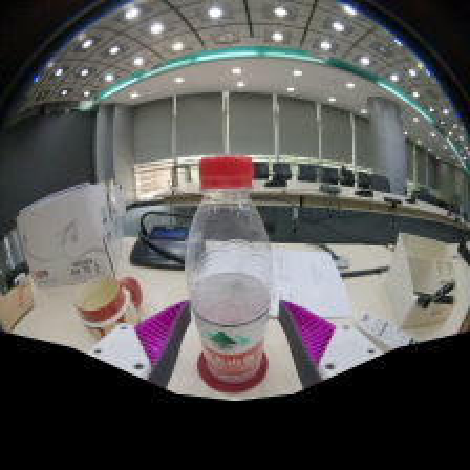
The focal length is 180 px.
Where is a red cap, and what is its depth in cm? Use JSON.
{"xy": [219, 173], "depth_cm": 9.4}
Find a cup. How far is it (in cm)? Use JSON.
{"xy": [101, 305], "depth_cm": 15.9}
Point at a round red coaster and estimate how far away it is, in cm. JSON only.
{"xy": [204, 372], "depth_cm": 17.4}
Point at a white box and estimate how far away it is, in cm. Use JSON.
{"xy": [82, 236], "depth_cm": 28.8}
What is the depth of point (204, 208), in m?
0.107
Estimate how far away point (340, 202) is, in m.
1.367
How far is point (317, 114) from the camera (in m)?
4.129
